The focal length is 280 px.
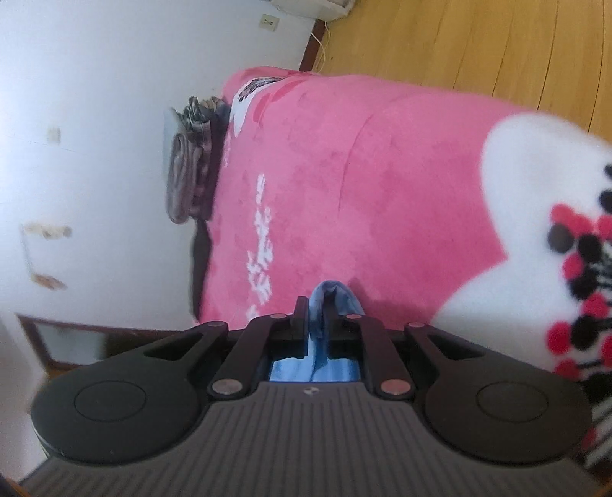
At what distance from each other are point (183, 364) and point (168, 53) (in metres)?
1.518

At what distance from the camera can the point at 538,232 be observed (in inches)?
2.61

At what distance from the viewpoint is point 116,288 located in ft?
5.020

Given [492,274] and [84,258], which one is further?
[84,258]

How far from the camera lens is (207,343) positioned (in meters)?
0.074

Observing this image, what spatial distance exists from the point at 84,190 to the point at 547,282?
1766mm

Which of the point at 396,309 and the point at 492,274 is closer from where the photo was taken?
the point at 492,274

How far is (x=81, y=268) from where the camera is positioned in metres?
1.371

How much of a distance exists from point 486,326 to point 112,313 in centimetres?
215.5

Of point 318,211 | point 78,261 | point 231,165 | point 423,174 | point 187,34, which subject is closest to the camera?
point 423,174

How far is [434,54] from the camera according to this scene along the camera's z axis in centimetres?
65.9

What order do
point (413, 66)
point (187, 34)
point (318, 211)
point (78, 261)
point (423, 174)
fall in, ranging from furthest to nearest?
point (78, 261) → point (187, 34) → point (413, 66) → point (318, 211) → point (423, 174)

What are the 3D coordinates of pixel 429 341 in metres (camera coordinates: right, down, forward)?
(0.035, 0.030, 0.075)

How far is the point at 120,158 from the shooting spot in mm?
1206

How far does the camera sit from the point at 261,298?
0.909 feet

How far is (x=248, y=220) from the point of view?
32.5 centimetres

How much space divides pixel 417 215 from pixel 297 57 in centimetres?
156.0

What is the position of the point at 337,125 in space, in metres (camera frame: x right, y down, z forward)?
(0.016, -0.072, 0.168)

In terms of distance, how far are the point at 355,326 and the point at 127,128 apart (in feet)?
5.075

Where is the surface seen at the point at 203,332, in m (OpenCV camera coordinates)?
(-0.034, 0.029, 0.081)

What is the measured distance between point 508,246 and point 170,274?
1.863 m

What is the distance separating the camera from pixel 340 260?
15.7cm

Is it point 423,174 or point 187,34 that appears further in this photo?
point 187,34
